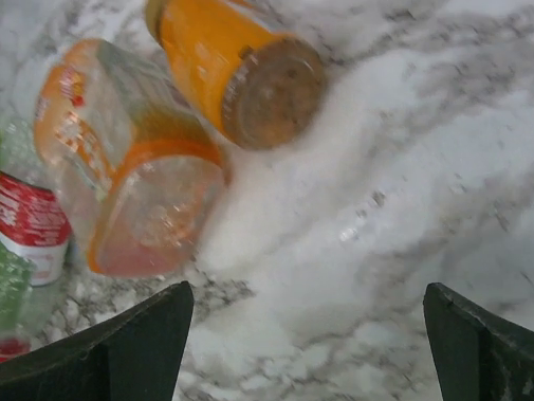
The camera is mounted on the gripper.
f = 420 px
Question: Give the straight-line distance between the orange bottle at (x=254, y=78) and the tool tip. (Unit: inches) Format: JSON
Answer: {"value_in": 4.2}

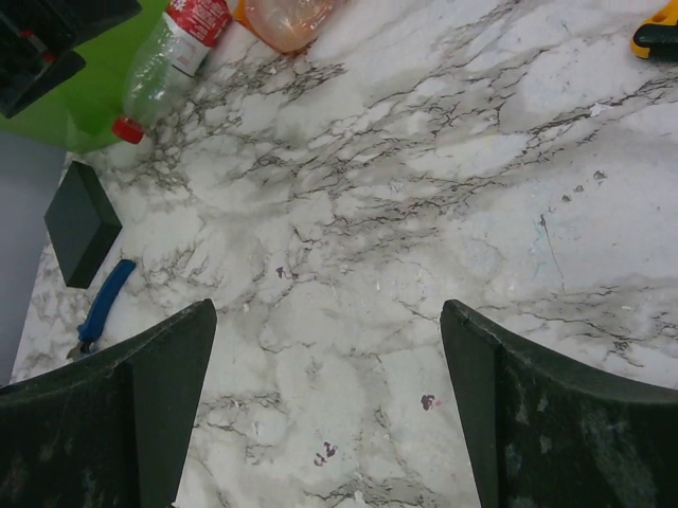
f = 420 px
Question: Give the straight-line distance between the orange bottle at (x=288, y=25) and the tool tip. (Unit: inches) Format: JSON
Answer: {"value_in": 11.4}

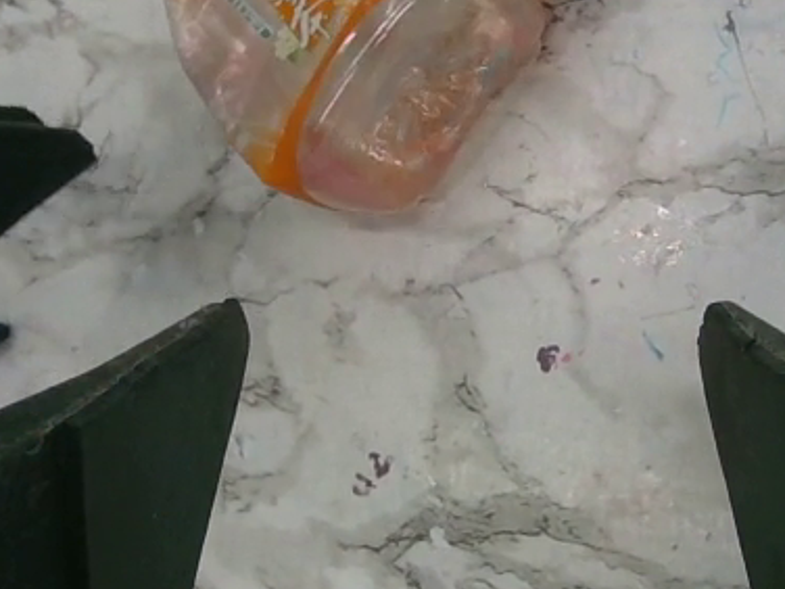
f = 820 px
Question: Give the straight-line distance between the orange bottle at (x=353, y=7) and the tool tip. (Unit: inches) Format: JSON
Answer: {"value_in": 5.1}

